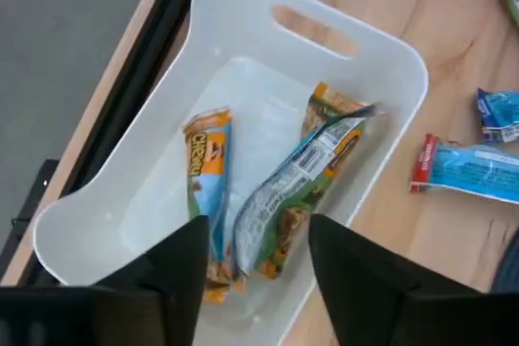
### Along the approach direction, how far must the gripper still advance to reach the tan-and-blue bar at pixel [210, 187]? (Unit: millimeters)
Approximately 92 mm.

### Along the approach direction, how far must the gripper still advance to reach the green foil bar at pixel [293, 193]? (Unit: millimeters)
Approximately 80 mm.

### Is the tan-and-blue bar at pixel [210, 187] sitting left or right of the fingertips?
Easy: left.

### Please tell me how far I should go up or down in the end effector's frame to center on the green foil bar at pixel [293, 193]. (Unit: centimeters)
It's 2.0 cm down in the gripper's frame.

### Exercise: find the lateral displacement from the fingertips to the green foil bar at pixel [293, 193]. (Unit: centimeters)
Probably 2.7 cm right.

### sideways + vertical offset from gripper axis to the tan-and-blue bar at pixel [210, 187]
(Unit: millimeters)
You'd move 25 mm left and 21 mm down.

